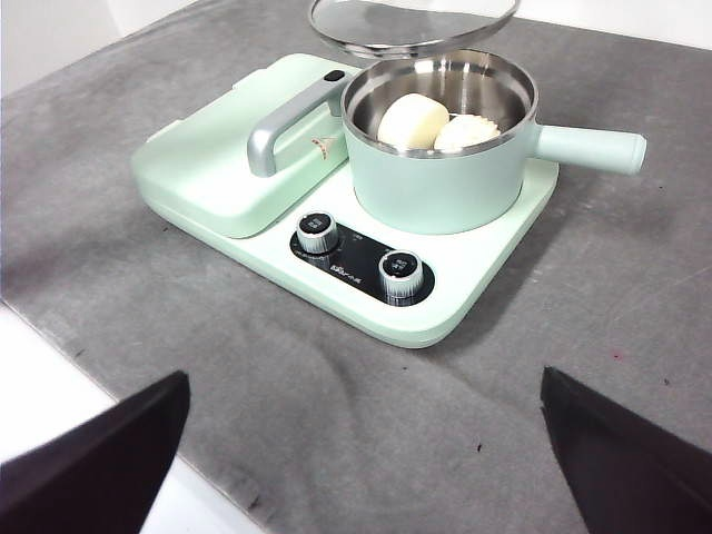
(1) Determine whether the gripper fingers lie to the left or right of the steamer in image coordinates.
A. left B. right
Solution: A. left
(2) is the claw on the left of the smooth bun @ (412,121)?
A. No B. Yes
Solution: B. Yes
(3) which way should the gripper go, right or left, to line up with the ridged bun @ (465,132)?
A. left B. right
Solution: B. right
